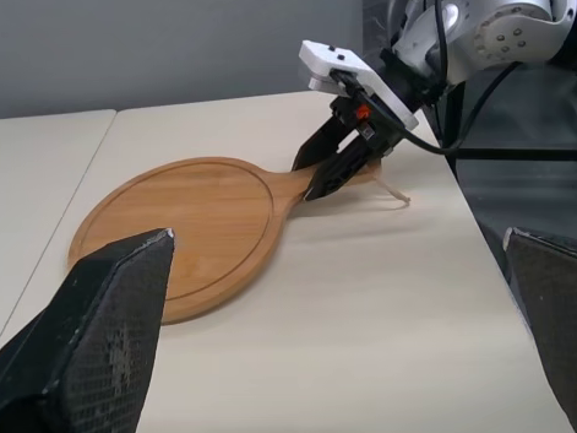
Distance of the spot at column 576, row 426 from camera < 0.036 m? no
please estimate depth for the spot at column 544, row 48
A rough figure will do. Close to 0.35 m.
Compute the depth of the spot at column 462, row 286 in camera coordinates. A rough figure will do. Looks like 0.36 m.
Estimate depth: the spot at column 249, row 315. A rough figure will do. It's roughly 0.36 m from the lens.
How much distance separates the camera from the spot at column 192, row 342? A rough figure will do. The camera is 0.35 m from the spot at column 192, row 342.
